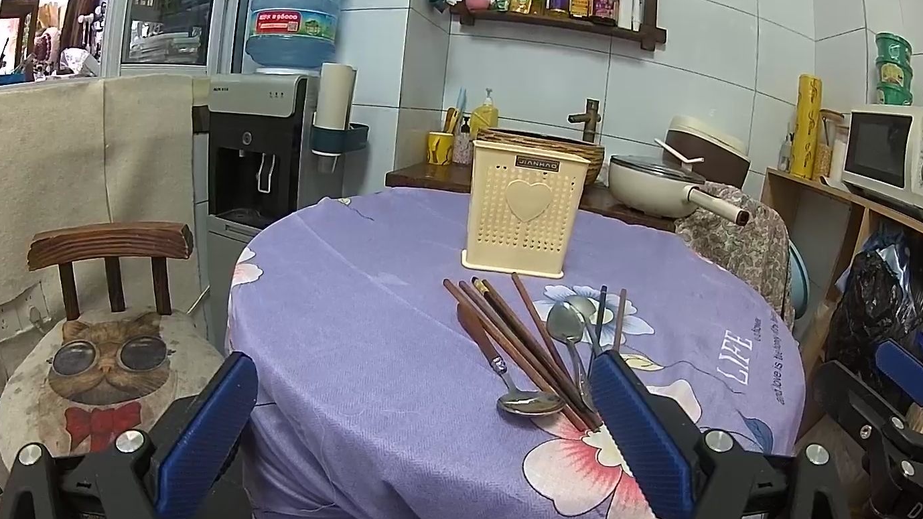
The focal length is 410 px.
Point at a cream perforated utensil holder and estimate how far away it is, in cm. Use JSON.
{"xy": [524, 217], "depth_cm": 49.2}
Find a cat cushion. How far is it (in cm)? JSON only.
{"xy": [107, 372], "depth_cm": 35.6}
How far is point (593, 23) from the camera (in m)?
1.15
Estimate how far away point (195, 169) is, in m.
1.06
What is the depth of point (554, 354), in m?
0.34
